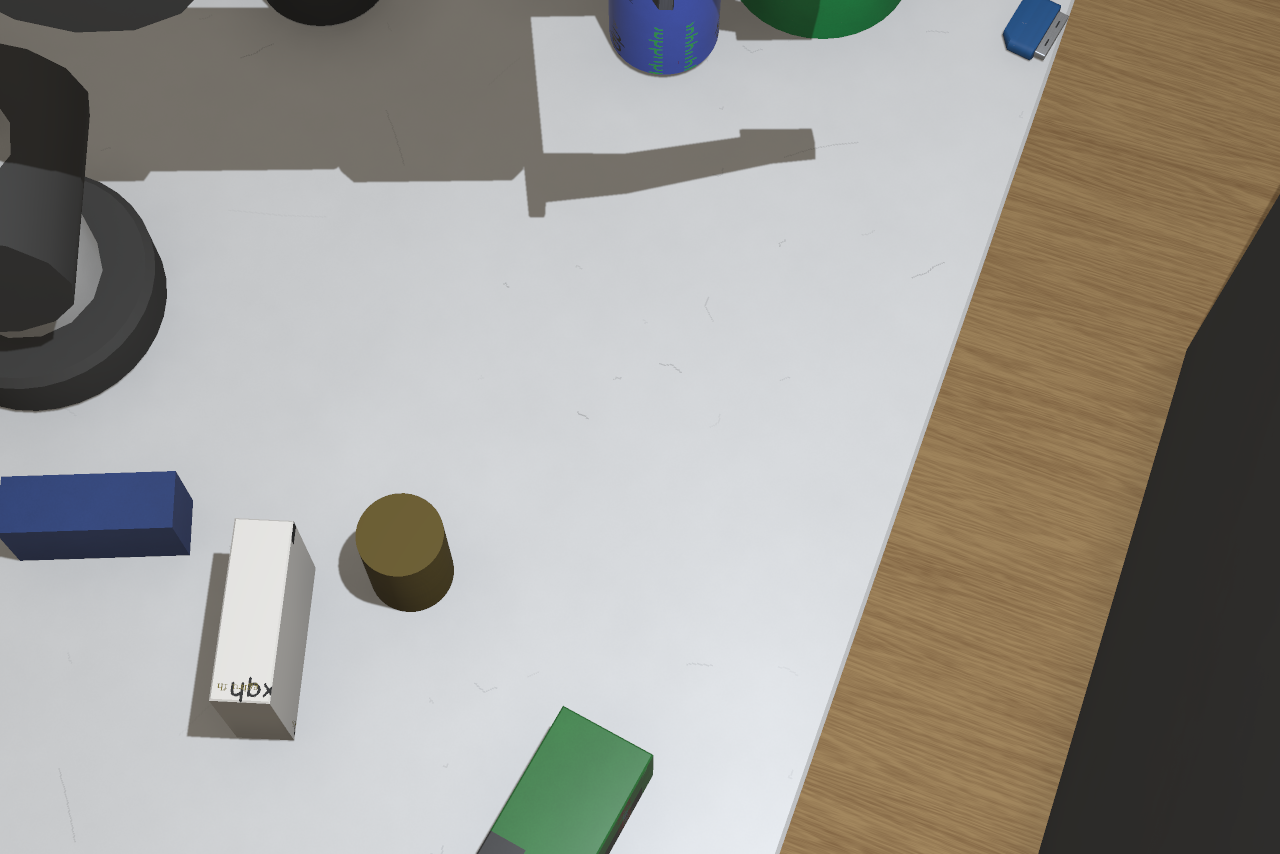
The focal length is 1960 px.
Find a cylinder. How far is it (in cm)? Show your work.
Pixel: (405, 552)
Edge pixels: (364, 566), (446, 539)
Span in the image = sqrt((446 - 364)^2 + (566 - 539)^2) = 86 px
Physical span ≈ 3.9 cm
Distance from the camera = focal length * physical span / span in the image = 1960 * 3.9 / 86 = 88.9 cm
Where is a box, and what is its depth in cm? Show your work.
Pixel: (263, 630)
Edge pixels: (249, 737), (276, 520)
Span in the image = sqrt((276 - 249)^2 + (737 - 520)^2) = 219 px
Physical span ≈ 10.4 cm
Distance from the camera = focal length * physical span / span in the image = 1960 * 10.4 / 219 = 93.1 cm
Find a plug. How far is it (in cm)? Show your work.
Pixel: (1034, 28)
Edge pixels: (1013, 15), (1054, 39)
Span in the image = sqrt((1054 - 1013)^2 + (39 - 15)^2) = 48 px
Physical span ≈ 2.6 cm
Distance from the camera = focal length * physical span / span in the image = 1960 * 2.6 / 48 = 106.2 cm
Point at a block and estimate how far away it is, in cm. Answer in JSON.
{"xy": [95, 515], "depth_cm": 93.0}
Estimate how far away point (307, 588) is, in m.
0.942
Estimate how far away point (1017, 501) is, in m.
1.636
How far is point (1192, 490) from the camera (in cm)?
136.8
